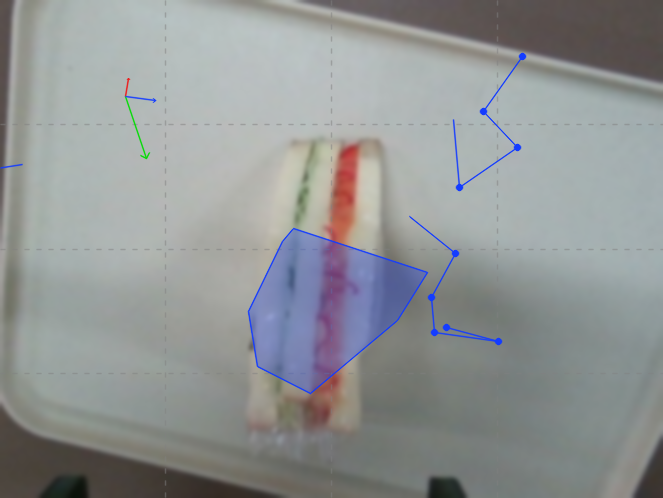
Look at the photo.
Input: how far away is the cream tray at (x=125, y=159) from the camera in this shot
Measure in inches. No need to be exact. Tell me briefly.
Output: Estimated at 12 inches.
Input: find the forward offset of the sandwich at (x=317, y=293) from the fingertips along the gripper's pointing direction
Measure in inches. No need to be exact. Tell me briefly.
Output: Approx. 3 inches.
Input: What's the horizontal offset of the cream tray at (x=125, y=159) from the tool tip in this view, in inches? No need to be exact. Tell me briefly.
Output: Should be 3 inches left.
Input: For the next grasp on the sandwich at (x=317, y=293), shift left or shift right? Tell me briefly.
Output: right
